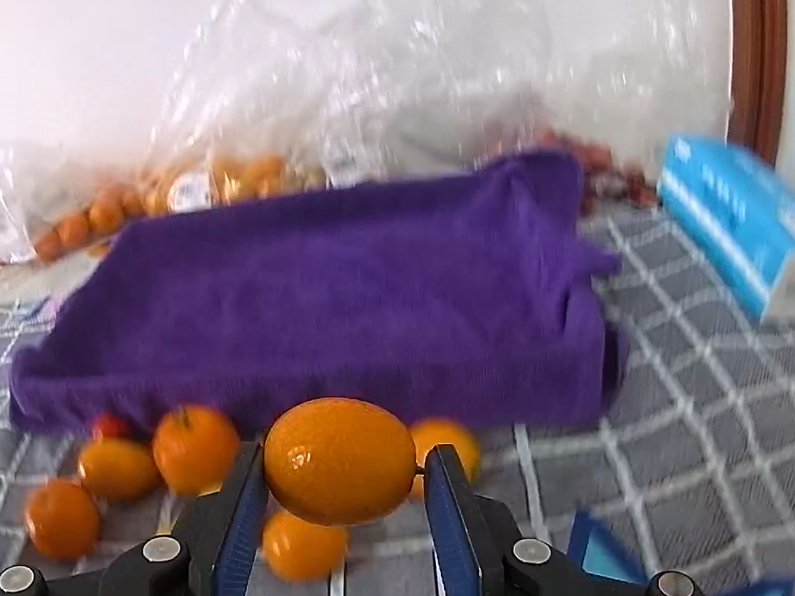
[request] Which wording, farther from or closer to, turns 'the small smooth orange @ 339,457 is ___ the lens than the blue tissue pack' into a correct statement?
[reply] closer to
[request] A gripper starting at the camera moves straight at a fixed speed. Which of the blue tissue pack or the small smooth orange @ 339,457 takes less time to reach?
[reply] the small smooth orange
[request] With the gripper at the image centre, which of its sides is less likely to bump the blue tissue pack, left or right?
[reply] left
[request] Does a band rising from the image's bottom edge touch the small smooth orange @ 339,457 before it touches the blue tissue pack?
[reply] yes
[request] If someone looked at this image through the back of the sheet, on which side of the small smooth orange @ 339,457 would they see the blue tissue pack, right or left?
[reply] left
